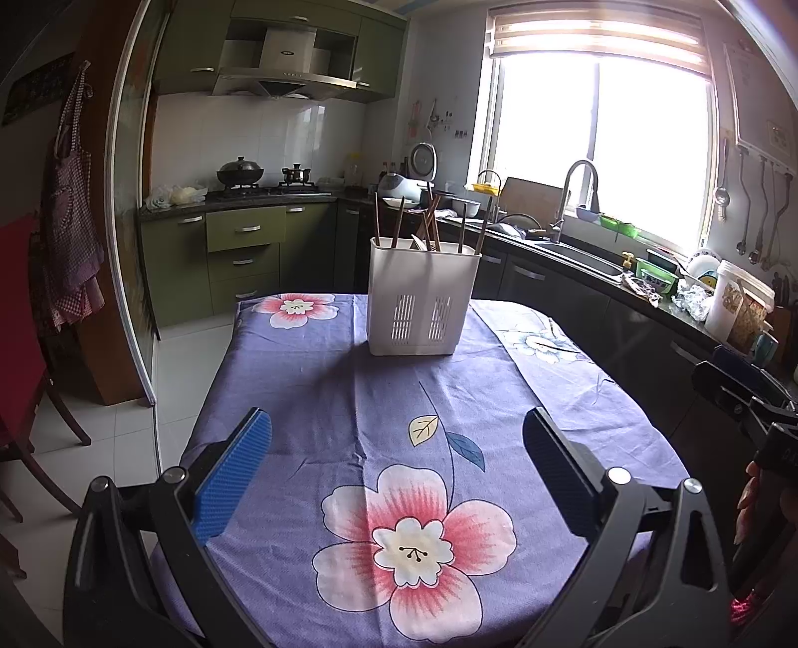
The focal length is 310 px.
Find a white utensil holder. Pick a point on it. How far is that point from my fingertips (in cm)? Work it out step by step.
Where the fingertips would meet: pixel (395, 406), depth ≈ 13.1 cm
White utensil holder: pixel (419, 291), depth ≈ 39.8 cm
Forward = object depth − fingertip depth = 39.8 − 13.1 = 26.7 cm
Right of the fingertips ≈ 3.1 cm
Down from the fingertips ≈ -8.1 cm
Total distance = √(forward² + right² + down²) = √(26.7² + 3.1² + (-8.1)²) = 28.1 cm
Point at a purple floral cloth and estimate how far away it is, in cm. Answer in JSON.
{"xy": [397, 514], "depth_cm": 22.6}
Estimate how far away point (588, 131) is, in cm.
114.9
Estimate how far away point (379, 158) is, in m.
2.175
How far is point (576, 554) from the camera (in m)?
0.182
